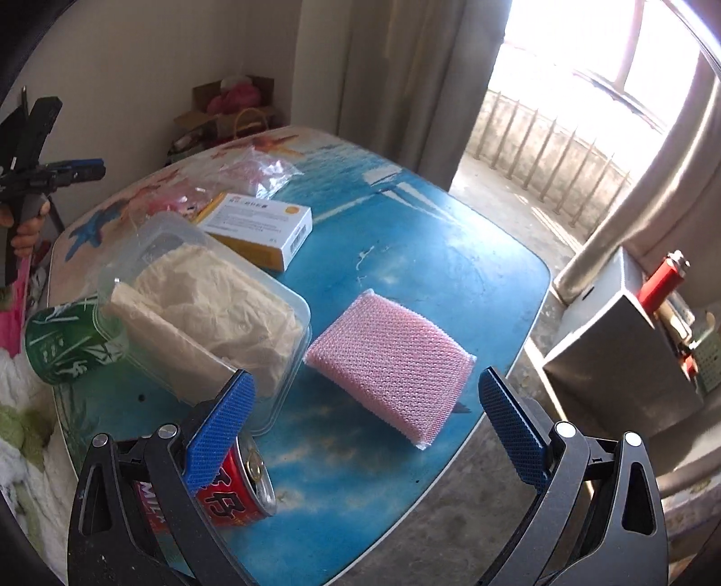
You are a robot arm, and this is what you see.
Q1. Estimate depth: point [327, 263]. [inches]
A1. ~12.1 inches.

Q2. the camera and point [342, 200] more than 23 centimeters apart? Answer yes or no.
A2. Yes.

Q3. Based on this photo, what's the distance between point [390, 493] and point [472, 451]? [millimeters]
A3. ~559 millimeters.

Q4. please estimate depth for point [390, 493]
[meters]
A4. ~0.174 meters.

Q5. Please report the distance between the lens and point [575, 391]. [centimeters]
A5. ~73.5 centimeters.

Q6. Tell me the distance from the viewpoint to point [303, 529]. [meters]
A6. ~0.147 meters.

